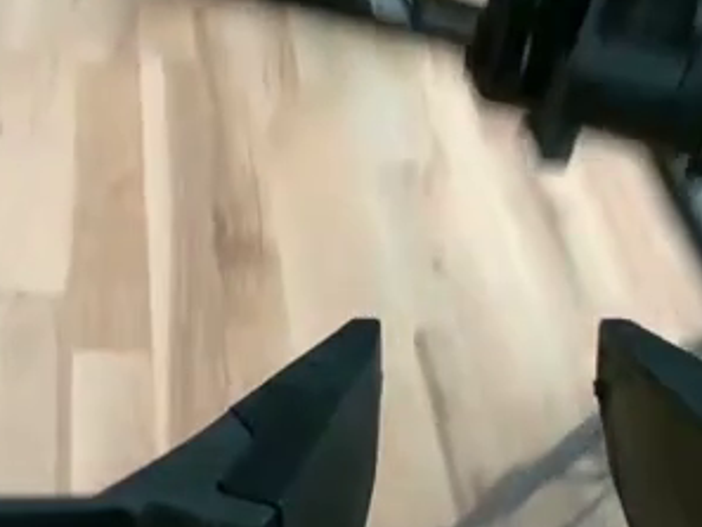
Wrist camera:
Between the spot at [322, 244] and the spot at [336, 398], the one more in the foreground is the spot at [336, 398].
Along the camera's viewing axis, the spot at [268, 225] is 54.5 centimetres out.
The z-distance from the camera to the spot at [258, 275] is 52.0 centimetres.
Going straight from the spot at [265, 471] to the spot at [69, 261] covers 43.6 centimetres.
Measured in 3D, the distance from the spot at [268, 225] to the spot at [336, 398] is 47.1 centimetres.
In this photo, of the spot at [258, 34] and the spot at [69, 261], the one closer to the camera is the spot at [69, 261].
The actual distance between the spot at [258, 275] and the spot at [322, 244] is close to 5.8 centimetres.
